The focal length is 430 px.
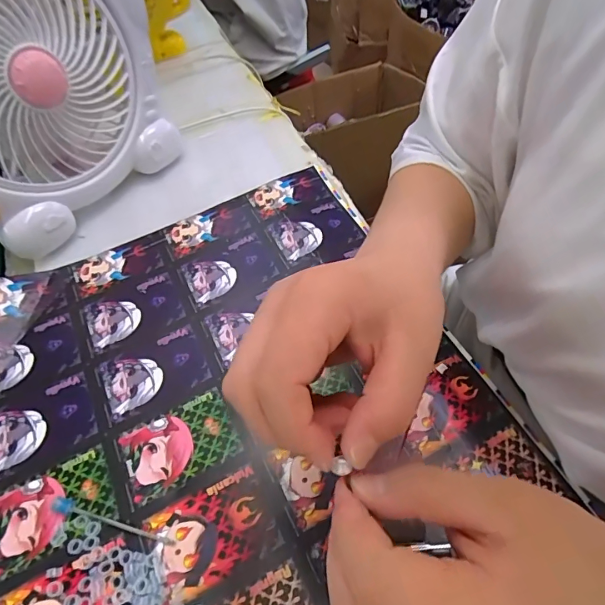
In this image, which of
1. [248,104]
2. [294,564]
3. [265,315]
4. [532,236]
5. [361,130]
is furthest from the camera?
[361,130]

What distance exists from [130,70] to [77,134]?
81 millimetres

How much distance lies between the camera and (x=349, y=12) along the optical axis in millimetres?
1415

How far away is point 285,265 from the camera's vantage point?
0.41 metres

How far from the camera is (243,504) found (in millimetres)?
294

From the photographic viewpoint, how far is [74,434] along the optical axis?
0.33 m

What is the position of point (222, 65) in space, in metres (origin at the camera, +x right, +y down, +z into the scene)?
(-0.112, -0.332, 0.616)

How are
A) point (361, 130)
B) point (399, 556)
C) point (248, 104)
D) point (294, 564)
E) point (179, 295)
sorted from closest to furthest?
point (399, 556)
point (294, 564)
point (179, 295)
point (248, 104)
point (361, 130)

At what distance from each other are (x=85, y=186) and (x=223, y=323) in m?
0.20

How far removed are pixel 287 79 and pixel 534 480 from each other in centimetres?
106.2

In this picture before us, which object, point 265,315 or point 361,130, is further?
point 361,130

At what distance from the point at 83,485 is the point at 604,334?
339 millimetres

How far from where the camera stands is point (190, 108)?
0.55m

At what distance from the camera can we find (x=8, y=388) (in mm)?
356

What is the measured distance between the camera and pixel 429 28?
1140 mm

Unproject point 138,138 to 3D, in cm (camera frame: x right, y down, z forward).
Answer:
(-17.0, -17.0, 45.8)

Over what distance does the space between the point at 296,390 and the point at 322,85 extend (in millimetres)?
1133

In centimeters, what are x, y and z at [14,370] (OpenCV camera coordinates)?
(-23.5, 5.5, 36.3)

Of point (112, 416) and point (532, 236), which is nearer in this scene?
point (532, 236)

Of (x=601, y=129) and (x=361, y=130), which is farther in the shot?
(x=361, y=130)

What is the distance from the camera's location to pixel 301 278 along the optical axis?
0.595 feet

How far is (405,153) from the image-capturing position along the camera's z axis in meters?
0.36

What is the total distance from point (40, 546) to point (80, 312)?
0.18 metres
